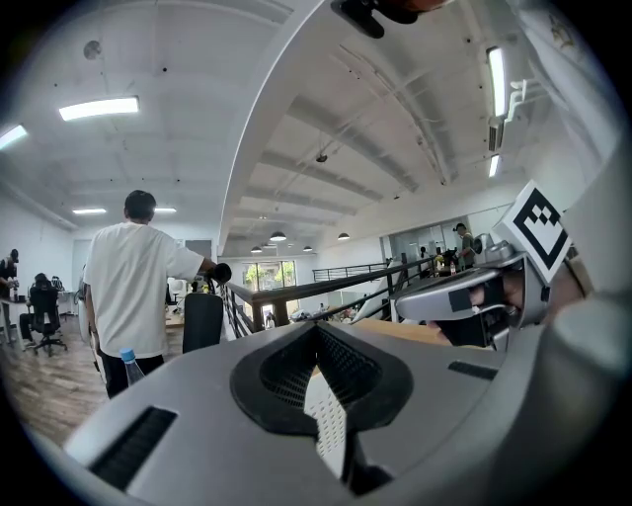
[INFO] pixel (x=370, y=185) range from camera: 4.7 m
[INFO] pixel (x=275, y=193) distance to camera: 4.4 m
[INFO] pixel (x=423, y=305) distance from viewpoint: 0.1 m
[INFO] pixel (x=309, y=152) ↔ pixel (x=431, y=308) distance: 3.7 m
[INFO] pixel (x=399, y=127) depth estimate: 2.2 m
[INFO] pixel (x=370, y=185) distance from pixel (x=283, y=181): 2.9 m
